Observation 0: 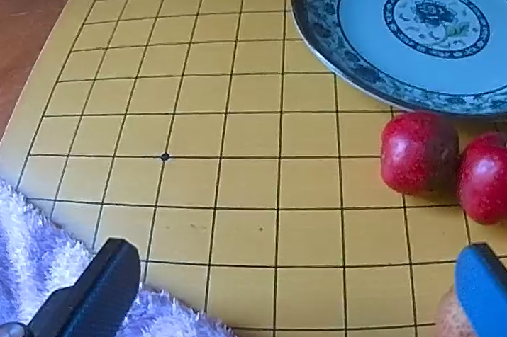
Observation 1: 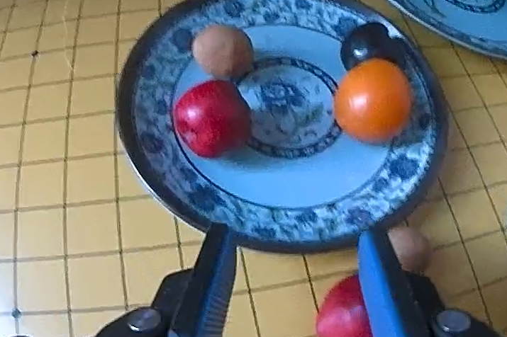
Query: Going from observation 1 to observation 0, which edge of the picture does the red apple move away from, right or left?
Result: Left.
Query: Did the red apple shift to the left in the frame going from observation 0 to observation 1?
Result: Yes.
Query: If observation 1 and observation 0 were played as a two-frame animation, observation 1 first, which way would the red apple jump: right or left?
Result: Right.
